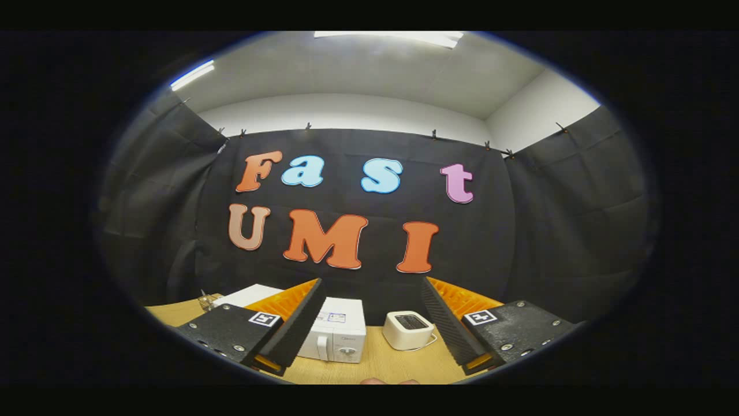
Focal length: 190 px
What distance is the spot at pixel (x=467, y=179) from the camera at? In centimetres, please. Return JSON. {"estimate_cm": 99.4}
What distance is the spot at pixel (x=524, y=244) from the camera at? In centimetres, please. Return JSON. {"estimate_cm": 82.3}
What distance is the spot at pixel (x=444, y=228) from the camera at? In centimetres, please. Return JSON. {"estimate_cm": 91.3}
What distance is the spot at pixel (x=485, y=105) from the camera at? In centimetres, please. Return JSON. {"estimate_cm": 149.4}
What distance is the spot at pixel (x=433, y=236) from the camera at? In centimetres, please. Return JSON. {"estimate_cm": 90.1}
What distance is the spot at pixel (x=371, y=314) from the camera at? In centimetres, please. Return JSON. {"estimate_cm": 79.8}
